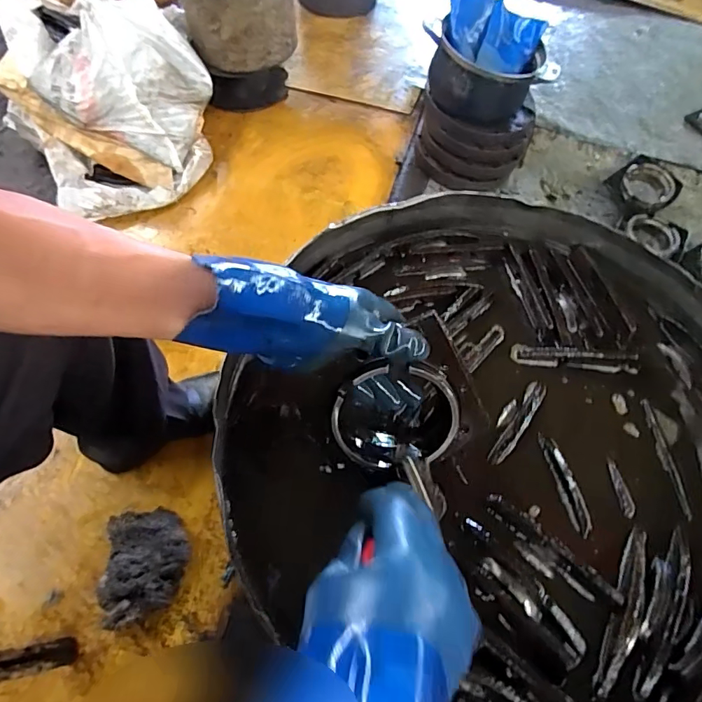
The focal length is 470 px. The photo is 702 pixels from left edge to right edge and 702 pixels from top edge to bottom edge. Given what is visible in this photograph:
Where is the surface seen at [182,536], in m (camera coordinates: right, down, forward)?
(-0.272, 0.301, 0.762)

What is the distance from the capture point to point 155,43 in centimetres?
111.3

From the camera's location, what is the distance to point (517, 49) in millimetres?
1025

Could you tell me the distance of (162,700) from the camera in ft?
2.333

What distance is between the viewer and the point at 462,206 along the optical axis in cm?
61.9

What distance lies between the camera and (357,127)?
4.300ft

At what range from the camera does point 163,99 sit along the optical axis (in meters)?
1.123

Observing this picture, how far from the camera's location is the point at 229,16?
1104 mm

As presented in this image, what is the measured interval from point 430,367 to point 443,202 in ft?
0.944

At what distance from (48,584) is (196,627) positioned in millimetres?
244

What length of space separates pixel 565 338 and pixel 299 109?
44.77 inches

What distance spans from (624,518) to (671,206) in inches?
40.68

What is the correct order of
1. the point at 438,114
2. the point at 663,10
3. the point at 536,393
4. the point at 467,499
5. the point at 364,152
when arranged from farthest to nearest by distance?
the point at 663,10
the point at 364,152
the point at 438,114
the point at 536,393
the point at 467,499

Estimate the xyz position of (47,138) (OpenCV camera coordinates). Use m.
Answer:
(-0.691, -0.484, 1.088)

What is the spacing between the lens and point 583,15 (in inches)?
63.87

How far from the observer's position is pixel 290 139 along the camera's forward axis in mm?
1283

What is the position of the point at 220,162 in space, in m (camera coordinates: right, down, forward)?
(-0.343, -0.500, 1.254)

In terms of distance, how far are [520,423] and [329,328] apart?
0.253 metres

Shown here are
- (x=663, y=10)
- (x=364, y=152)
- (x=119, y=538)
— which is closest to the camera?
(x=119, y=538)

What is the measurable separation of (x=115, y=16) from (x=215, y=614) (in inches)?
49.20

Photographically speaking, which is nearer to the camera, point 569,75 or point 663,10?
point 569,75

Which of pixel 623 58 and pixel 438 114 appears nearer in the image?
pixel 438 114
